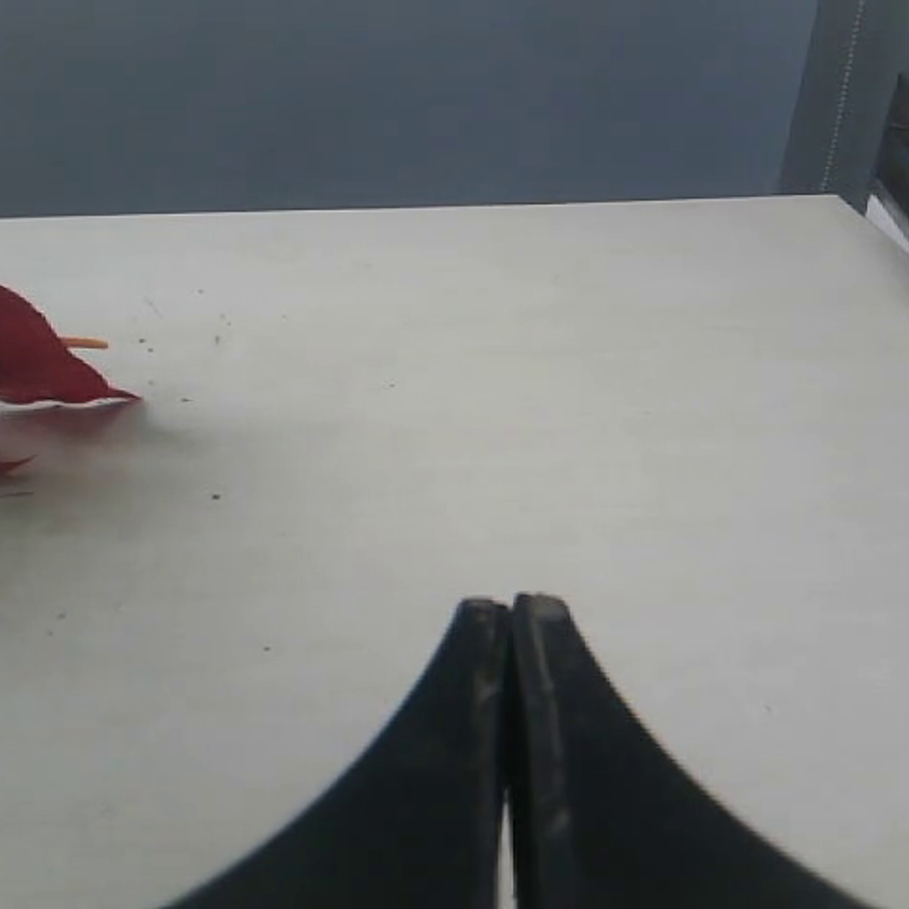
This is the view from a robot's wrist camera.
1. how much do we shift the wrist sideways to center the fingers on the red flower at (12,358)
My estimate is 214 millimeters left.
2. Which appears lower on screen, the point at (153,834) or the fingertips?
In the photo, the point at (153,834) appears lower than the fingertips.
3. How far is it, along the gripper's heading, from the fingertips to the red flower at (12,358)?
290 millimeters or so.
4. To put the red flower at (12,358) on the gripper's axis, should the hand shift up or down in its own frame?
Go down.
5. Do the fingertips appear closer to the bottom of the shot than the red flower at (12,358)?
Yes.
